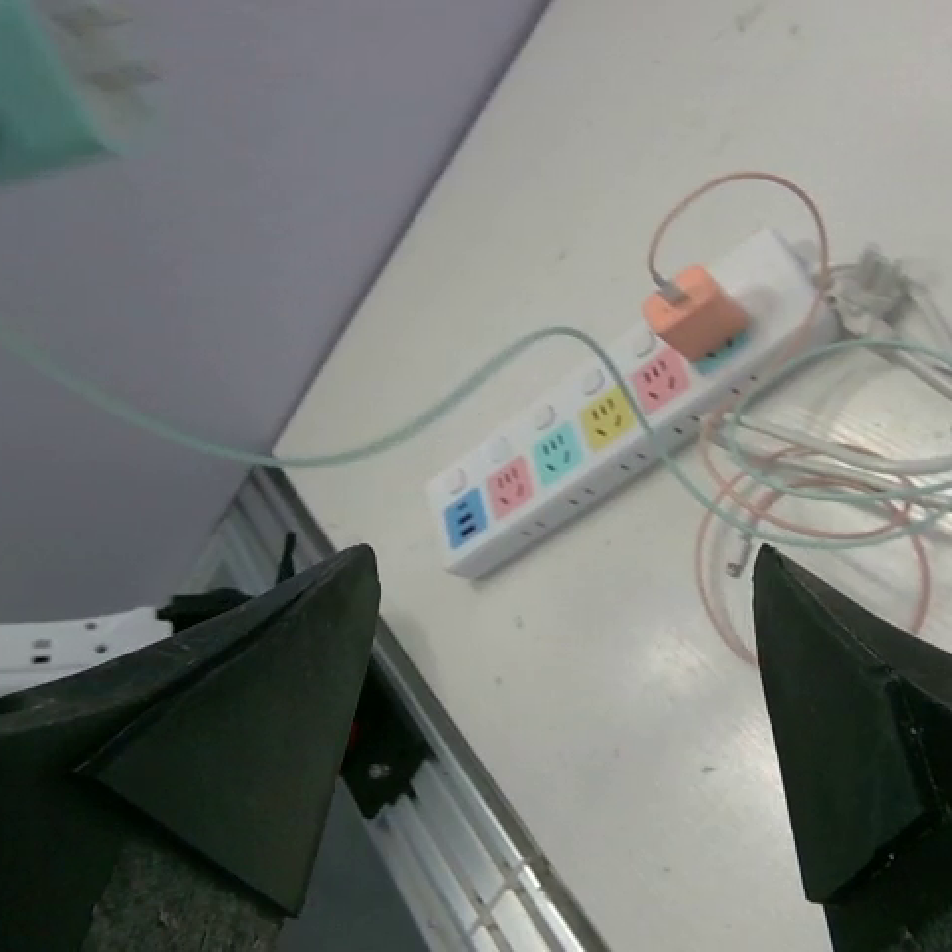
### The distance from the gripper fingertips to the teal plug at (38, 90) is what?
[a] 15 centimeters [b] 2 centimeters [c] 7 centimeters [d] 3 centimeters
a

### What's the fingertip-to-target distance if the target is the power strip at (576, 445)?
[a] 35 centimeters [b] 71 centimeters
a

